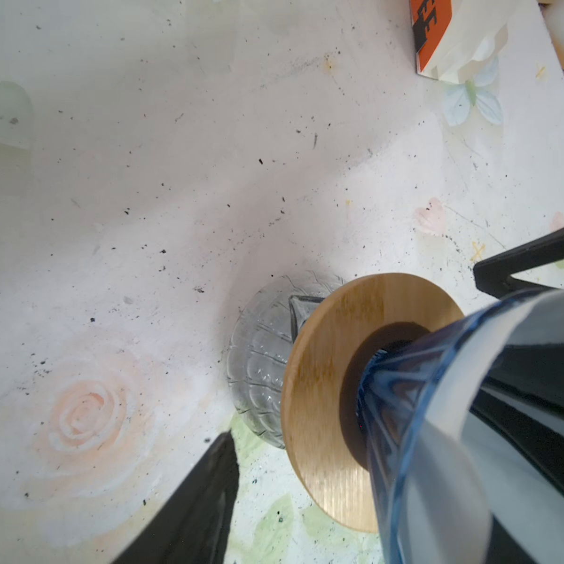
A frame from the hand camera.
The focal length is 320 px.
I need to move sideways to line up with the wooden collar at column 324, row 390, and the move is 0.1 cm right.
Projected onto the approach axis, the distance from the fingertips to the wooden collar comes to 2.7 cm.
